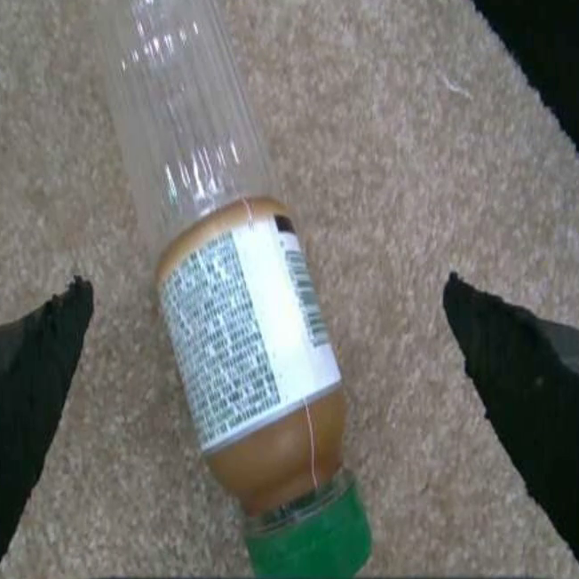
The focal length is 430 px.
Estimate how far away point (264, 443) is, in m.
0.127
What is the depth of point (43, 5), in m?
0.194
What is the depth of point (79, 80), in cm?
18.9
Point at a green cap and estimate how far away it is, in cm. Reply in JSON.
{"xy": [329, 543], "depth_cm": 12.5}
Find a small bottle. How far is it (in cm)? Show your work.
Location: (240, 304)
Opposite edges: (160, 299), (304, 258)
Apparent size = sqrt((304 - 160)^2 + (299 - 258)^2) = 150 px
Actual size: about 5.0 cm
Distance = focal length * actual size / apparent size = 430 * 5.0 / 150 = 14.3 cm
